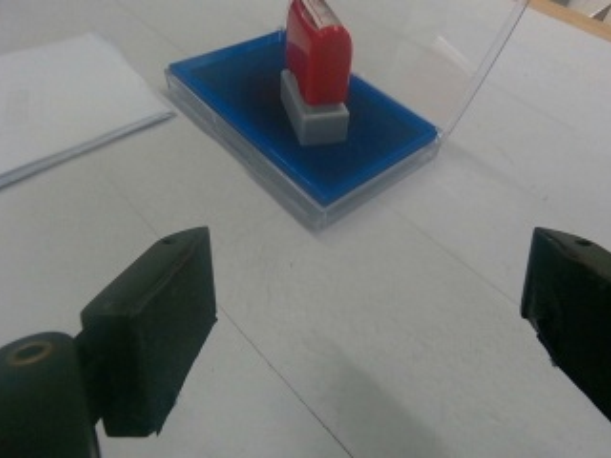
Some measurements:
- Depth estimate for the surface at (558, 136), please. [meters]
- about 0.244m
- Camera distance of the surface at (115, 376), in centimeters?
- about 6.8cm
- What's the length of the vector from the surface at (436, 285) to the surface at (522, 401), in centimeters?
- about 5.3cm
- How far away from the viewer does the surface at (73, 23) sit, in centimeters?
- about 29.2cm
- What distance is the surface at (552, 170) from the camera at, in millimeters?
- about 223mm
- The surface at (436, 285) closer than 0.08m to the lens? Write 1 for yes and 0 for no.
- 0
